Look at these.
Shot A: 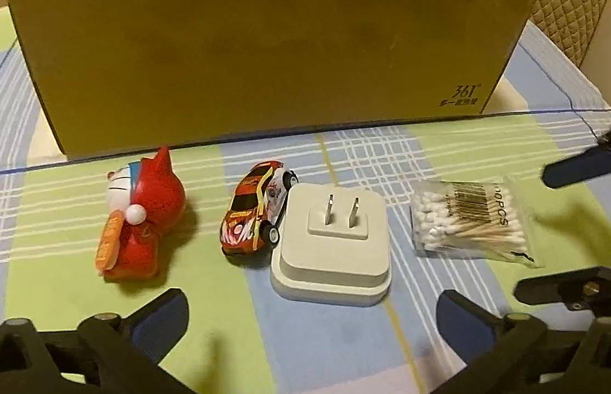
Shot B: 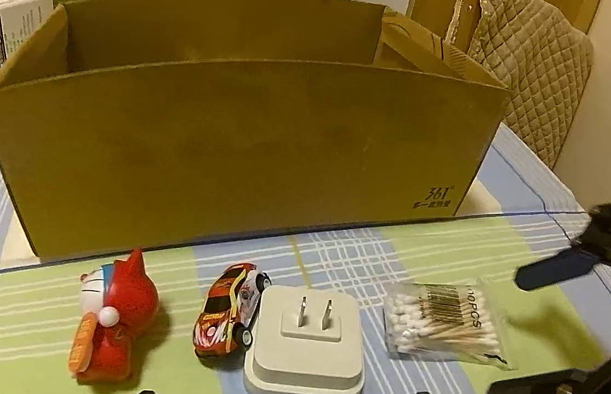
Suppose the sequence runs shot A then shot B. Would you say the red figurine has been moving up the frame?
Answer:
no
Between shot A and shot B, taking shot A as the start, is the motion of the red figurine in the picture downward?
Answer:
yes
